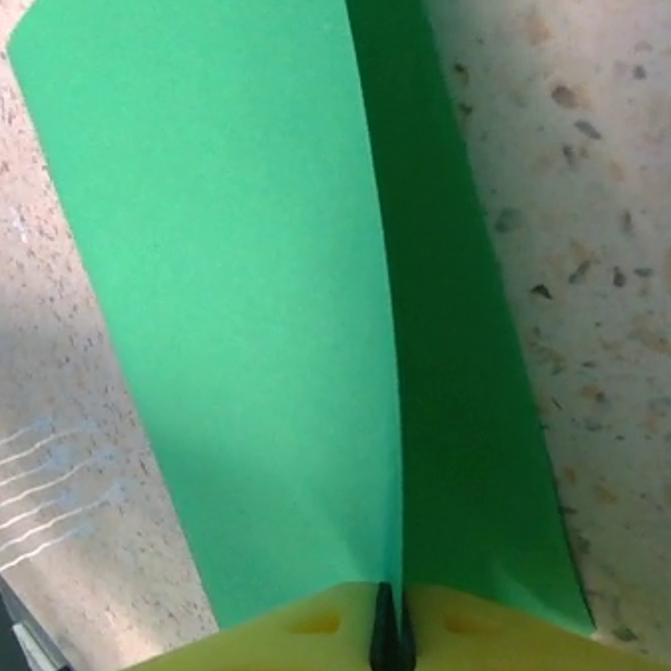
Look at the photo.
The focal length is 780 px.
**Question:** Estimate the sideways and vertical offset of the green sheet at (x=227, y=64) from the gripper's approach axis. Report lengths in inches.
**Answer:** left 0.8 inches / up 2.4 inches

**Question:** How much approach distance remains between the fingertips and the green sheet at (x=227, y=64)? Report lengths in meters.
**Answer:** 0.027 meters

